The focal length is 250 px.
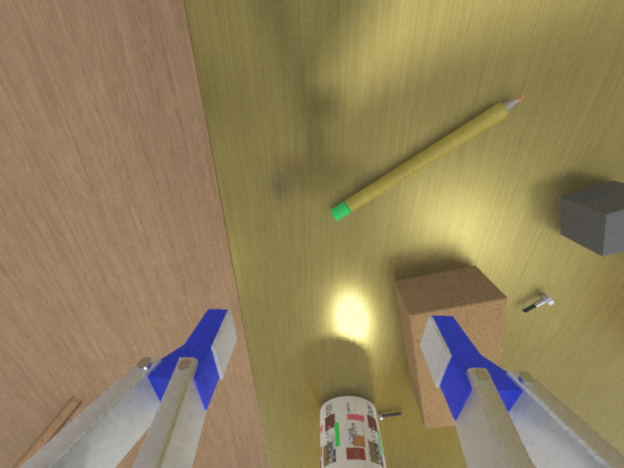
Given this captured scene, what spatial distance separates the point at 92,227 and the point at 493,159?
61.76 inches

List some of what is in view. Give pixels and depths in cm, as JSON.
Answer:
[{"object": "pen", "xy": [425, 157], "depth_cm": 18.1}, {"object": "box", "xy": [470, 311], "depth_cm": 19.9}, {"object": "can", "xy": [350, 433], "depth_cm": 28.3}, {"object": "cube", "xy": [595, 217], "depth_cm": 17.8}, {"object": "bolt", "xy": [538, 302], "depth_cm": 24.1}]

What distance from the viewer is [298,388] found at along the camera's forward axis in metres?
0.324

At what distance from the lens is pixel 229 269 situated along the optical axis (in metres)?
1.295

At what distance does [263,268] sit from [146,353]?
1851mm

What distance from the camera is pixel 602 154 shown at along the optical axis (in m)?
0.186

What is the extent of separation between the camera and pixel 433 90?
0.560 feet

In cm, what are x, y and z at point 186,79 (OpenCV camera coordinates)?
(-45.8, -56.6, 91.9)

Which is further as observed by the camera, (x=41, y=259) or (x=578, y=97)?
(x=41, y=259)

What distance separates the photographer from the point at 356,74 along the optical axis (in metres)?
0.168

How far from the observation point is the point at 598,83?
0.546ft

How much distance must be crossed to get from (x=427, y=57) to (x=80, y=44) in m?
1.267

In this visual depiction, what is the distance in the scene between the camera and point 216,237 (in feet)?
3.984

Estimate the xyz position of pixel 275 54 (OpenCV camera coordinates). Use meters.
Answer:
(-0.024, -0.117, 0.164)

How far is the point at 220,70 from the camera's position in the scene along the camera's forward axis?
0.169 metres

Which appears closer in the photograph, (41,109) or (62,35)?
(62,35)

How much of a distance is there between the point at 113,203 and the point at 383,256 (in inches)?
53.06

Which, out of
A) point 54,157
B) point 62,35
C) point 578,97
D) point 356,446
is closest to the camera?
point 578,97
